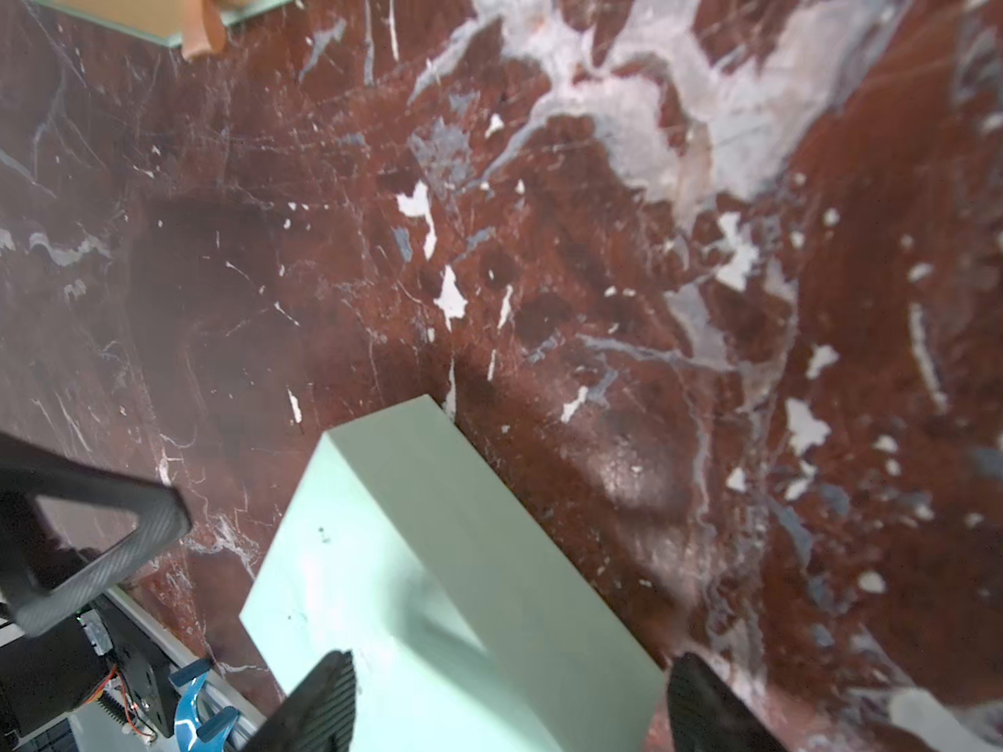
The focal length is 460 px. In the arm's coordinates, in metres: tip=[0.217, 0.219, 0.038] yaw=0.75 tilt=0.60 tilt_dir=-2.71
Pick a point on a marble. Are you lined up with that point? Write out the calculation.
Marble: pixel (760, 261)
Spot straight below the gripper: (510, 671)
Error right in the image: about 0.032 m
Error up in the image: about 0.077 m
Image right, in the arm's axes = (cos(yaw), sin(yaw)) = (cos(0.75), sin(0.75)) = (0.732, 0.682)
Image up, in the arm's axes = (-sin(yaw), cos(yaw)) = (-0.682, 0.732)
Move = error right * image right + error up * image up = 0.032 * (0.732, 0.682) + 0.077 * (-0.682, 0.732) = (-0.029, 0.078) m
New position = tip + move = (0.217, 0.219) + (-0.029, 0.078) = (0.188, 0.297) m
Distance to move = sqrt((-0.029)^2 + 0.078^2) = 0.083 m
Lined up (within 0.02 m)? 0.083 >= 0.02, so no
